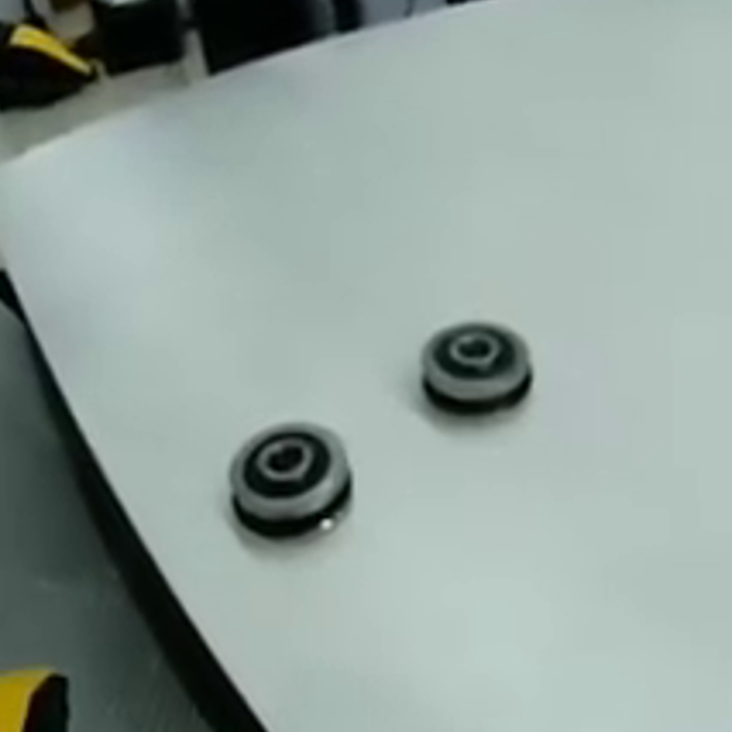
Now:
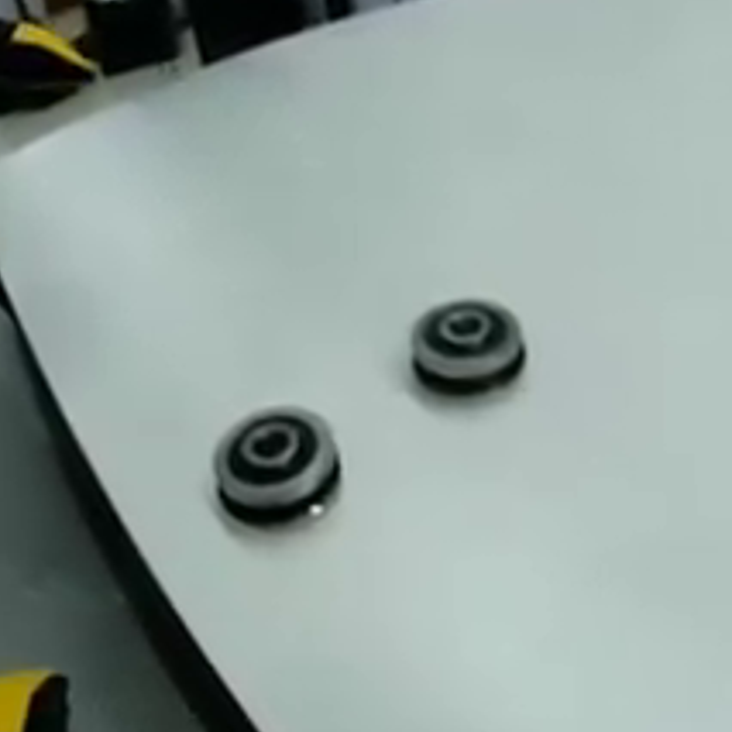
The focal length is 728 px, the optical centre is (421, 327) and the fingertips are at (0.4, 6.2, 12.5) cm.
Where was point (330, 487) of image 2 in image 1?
[342, 501]
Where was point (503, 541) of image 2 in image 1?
[509, 557]
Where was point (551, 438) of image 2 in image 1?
[559, 455]
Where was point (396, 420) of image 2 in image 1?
[406, 439]
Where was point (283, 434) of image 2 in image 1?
[297, 450]
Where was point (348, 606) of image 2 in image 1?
[358, 618]
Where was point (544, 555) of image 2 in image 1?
[549, 571]
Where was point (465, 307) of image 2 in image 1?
[475, 330]
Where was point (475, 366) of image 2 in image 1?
[484, 387]
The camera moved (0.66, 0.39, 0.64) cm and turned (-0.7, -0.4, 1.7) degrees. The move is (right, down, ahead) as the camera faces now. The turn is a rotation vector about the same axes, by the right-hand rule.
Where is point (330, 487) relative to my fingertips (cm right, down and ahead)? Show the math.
Match in image 1: (342, 501)
Lens distortion: small
With the camera's turn undone = (342, 501) rotated by (0.7, 0.4, -1.7) degrees = (352, 494)
Parallax in x = 352 - 330 = 22 px
Pixels from centre = 352 - 421 = -69 px
Depth = (focal length * move right - pixels from centre * move ahead) / parallax = (728 * 0.66 - (-69) * 0.64) / 22 = (480.48 - (-44.16)) / 22 = 524.64 / 22 = 23.8 cm
Right of the camera = (x - centre x) * depth / focal length = (330 - 421) * 23.8 / 728 = -3.0 cm
Down from the camera = (y - centre y) * depth / focal length = (487 - 327) * 23.8 / 728 = 5.2 cm
From the fingertips = (right, down, depth) - fingertips = (-3.0, 5.2, 23.8) - (0.4, 6.2, 12.5) = (-3.4, -1.0, 11.3) cm
Between the fingers? no
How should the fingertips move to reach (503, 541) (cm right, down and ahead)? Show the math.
Match in image 1: (509, 557)
Lens distortion: too large to triangulate
Depth by eye: about 21.9 cm
Right of the camera: about 2.6 cm
Down from the camera: about 6.7 cm
From the fingertips = (right, down, depth) - fingertips = (2.6, 6.7, 21.9) - (0.4, 6.2, 12.5) = (2.2, 0.5, 9.4) cm
Between the fingers? no
